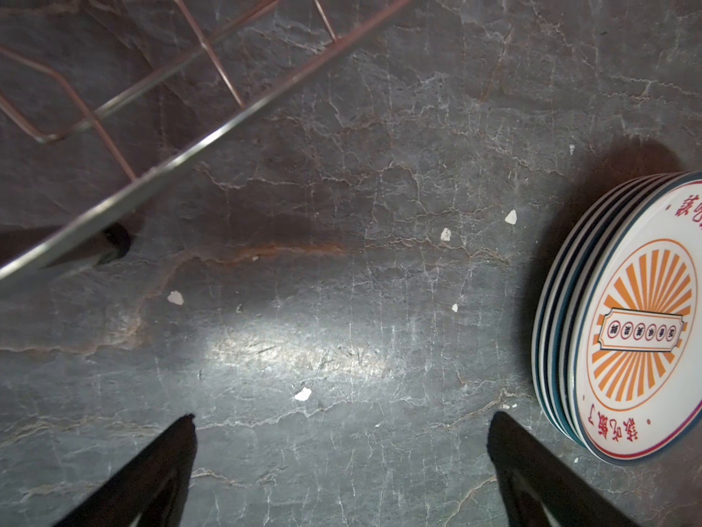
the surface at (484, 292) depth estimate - 19.0 centimetres
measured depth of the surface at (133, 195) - 11.9 centimetres
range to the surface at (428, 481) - 20.3 centimetres
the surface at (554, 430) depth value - 24.0 centimetres
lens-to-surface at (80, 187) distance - 11.3 centimetres
